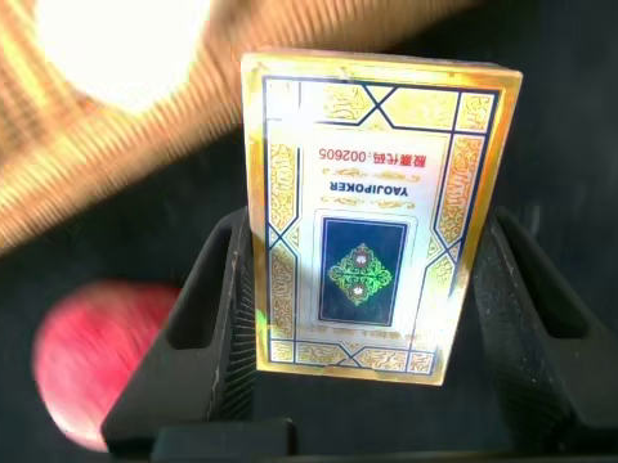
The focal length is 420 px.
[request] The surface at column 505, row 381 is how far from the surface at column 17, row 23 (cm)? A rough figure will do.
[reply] 24 centimetres.
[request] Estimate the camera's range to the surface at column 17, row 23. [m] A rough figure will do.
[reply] 0.19 metres.
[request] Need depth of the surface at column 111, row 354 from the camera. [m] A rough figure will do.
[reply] 0.16 metres.
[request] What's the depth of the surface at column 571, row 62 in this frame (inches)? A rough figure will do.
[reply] 7 inches.
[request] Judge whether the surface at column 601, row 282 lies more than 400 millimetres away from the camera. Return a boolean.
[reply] False
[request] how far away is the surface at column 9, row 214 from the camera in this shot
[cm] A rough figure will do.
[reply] 17 centimetres.
